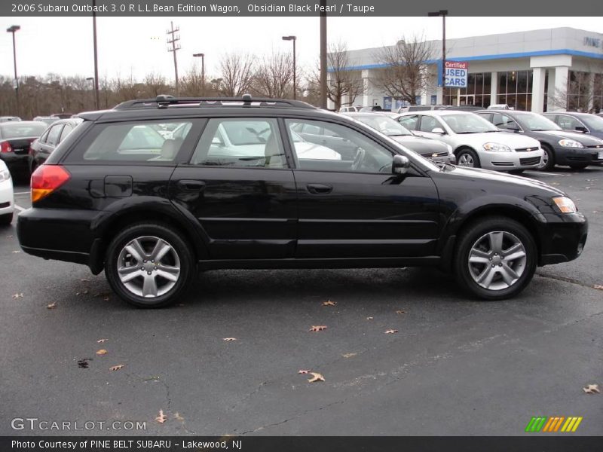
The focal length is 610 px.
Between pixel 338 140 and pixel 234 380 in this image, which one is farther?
pixel 338 140

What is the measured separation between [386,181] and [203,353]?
2134 millimetres

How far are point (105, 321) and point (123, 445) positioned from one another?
2030 mm

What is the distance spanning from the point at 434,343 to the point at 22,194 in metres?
11.0

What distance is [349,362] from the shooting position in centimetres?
417

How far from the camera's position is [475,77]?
57.1 meters

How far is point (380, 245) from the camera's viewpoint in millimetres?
5309

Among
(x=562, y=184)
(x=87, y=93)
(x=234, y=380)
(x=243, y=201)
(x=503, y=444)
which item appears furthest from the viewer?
(x=87, y=93)

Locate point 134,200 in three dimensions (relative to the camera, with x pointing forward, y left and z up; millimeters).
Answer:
(5109, 1395, 217)

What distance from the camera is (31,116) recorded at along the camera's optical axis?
6216 cm

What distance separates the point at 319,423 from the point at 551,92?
53317 millimetres

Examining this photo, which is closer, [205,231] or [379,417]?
[379,417]

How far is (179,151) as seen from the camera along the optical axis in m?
5.26

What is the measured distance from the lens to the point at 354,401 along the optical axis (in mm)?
3605

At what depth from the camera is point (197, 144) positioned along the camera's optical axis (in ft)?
17.3

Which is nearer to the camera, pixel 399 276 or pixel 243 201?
pixel 243 201

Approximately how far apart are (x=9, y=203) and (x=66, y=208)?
436 centimetres

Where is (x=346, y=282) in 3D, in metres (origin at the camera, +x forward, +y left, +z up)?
(6.14, -0.45, -0.56)

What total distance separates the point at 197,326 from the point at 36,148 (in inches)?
378

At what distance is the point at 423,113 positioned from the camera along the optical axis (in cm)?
1606

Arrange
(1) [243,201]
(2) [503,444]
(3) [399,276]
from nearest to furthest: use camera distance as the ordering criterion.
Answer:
(2) [503,444] → (1) [243,201] → (3) [399,276]

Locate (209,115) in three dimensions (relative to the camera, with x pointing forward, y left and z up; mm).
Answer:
(5340, 806, 964)

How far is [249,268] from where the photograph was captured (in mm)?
5340
